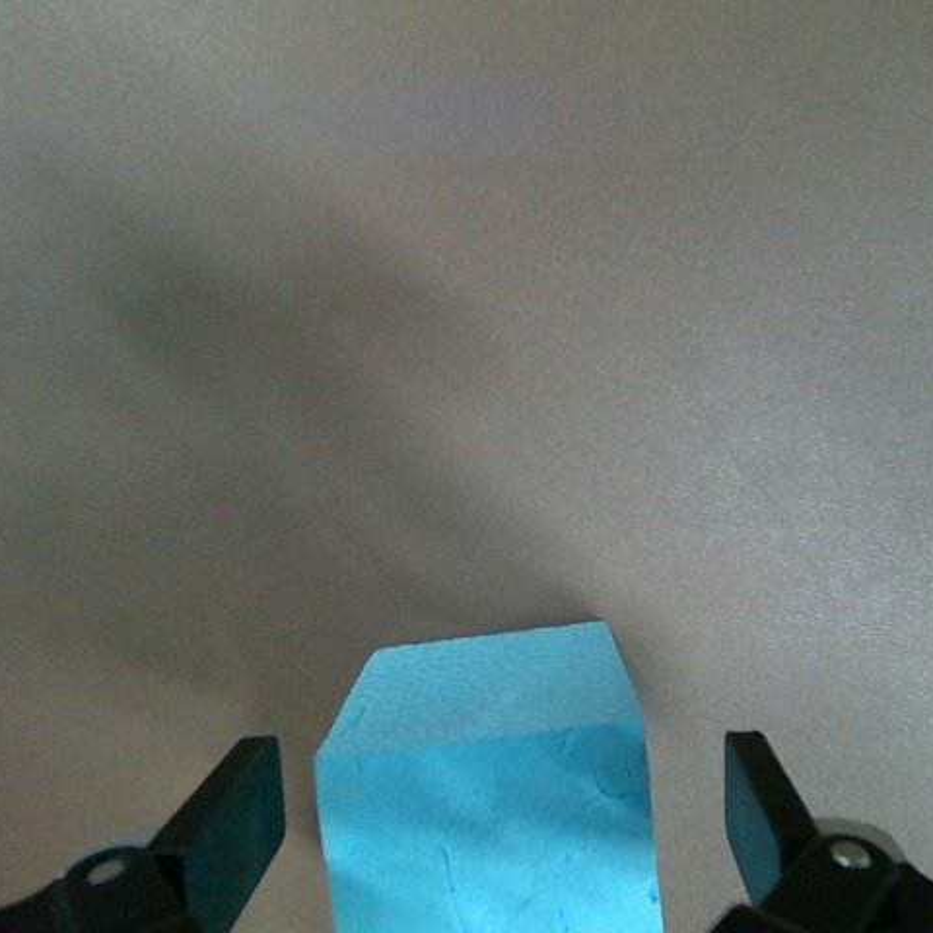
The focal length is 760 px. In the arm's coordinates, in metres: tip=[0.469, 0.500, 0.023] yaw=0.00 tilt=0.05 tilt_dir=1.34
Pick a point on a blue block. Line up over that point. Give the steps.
Blue block: pixel (488, 778)
Going straight down, the gripper lands at: (504, 743)
Offset right in the picture ≈ -0.001 m
Offset up in the picture ≈ 0.007 m, ignoring height (the point only appears below the landing spot because of the viewpoint)
Picture right, in the arm's axes = (cos(yaw), sin(yaw)) = (cos(0.00), sin(0.00)) = (1.000, 0.000)
Picture up, in the arm's axes = (-sin(yaw), cos(yaw)) = (0.000, 1.000)
Move = offset right × picture right + offset up × picture up = -0.001 × (1.000, 0.000) + 0.007 × (0.000, 1.000) = (-0.001, 0.007) m
Target = tip + move = (0.469, 0.500) + (-0.001, 0.007) = (0.468, 0.507) m
Length of the move = √((-0.001)² + 0.007²) = 0.007 m
Lined up already (within 0.02 m)? 0.007 < 0.02, so yes
